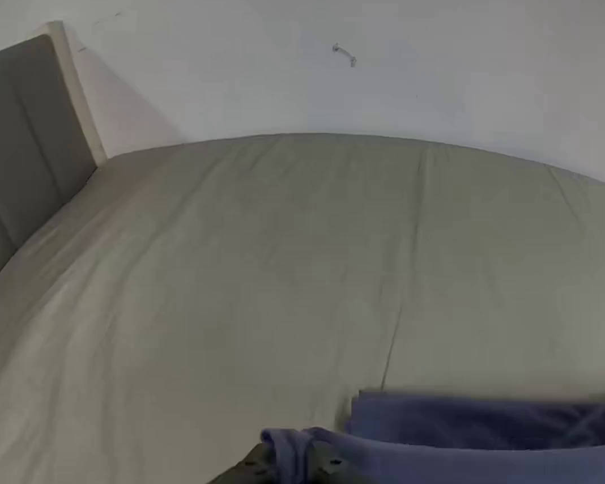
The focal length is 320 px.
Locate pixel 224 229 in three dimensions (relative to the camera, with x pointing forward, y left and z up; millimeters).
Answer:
(387, 94, 17)

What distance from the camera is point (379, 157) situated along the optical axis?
1.772 feet

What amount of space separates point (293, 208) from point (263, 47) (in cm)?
37.6

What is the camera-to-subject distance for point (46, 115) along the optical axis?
0.508m

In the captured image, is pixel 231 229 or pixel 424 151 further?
pixel 424 151

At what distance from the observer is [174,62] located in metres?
0.588

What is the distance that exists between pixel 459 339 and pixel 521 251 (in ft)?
0.592

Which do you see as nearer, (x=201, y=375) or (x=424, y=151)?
(x=201, y=375)

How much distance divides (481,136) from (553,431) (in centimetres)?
60.5

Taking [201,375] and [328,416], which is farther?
[201,375]

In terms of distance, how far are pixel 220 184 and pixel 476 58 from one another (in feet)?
1.747

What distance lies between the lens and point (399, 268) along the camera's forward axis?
1.047ft

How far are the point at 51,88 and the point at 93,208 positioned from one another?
1.100ft

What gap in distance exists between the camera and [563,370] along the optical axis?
0.701 ft

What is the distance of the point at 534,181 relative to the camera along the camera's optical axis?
0.506 metres

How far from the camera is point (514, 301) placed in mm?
281

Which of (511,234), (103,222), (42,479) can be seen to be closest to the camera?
(42,479)

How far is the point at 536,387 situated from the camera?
205 mm

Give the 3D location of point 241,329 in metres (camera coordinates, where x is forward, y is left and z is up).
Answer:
(0.266, 0.053, -0.074)

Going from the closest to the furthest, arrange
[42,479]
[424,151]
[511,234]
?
[42,479], [511,234], [424,151]

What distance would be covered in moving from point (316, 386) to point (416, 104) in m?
0.583

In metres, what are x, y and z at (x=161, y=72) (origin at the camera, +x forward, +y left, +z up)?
(0.601, 0.290, 0.379)

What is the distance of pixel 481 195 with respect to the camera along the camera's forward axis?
44.5 centimetres
